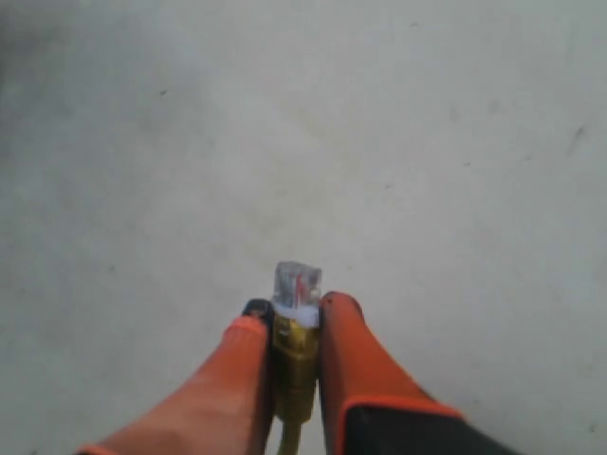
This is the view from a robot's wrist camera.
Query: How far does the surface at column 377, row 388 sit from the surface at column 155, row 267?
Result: 19.7cm
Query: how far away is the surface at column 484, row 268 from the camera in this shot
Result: 28.1cm
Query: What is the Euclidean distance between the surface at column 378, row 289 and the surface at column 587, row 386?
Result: 14.6cm
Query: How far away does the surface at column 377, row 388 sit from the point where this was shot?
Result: 7.7cm
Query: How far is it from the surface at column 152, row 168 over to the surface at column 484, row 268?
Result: 20.0cm
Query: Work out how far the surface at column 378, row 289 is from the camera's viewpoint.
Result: 27.0cm
